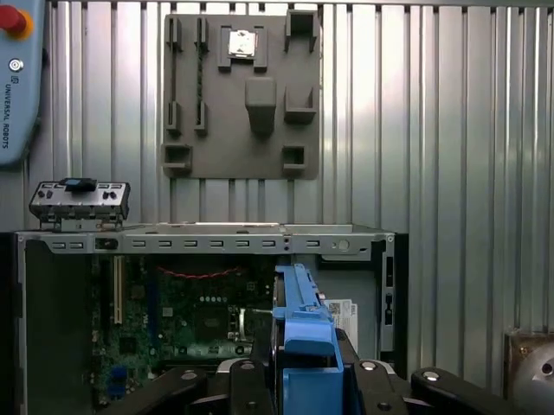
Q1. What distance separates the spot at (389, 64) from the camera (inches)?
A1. About 18.1 inches from the camera.

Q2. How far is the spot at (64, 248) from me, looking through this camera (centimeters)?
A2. The camera is 28.8 centimeters from the spot at (64, 248).

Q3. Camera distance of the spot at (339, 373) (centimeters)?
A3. Approximately 11.1 centimeters.

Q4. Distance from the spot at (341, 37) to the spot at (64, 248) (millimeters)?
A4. About 414 millimeters.

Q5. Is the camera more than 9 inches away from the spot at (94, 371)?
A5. Yes.

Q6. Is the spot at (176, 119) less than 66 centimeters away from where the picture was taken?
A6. Yes.

